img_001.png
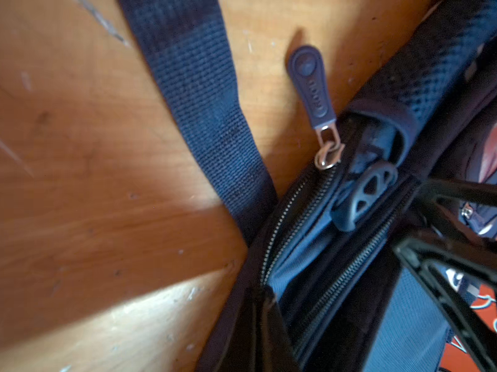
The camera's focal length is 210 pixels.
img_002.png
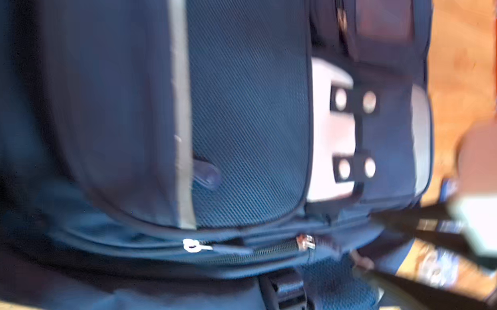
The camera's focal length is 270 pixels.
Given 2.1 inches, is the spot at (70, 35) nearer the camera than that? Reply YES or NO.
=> NO
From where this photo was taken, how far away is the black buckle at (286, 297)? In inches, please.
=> Approximately 7.2 inches
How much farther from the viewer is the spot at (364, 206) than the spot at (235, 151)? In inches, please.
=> Approximately 3.2 inches
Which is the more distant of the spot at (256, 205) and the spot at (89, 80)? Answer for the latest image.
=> The spot at (256, 205)
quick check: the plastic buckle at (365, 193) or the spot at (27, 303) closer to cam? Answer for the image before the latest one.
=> The spot at (27, 303)
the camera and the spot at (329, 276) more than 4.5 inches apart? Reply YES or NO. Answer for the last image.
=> YES
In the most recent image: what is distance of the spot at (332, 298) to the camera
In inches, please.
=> Approximately 8.0 inches
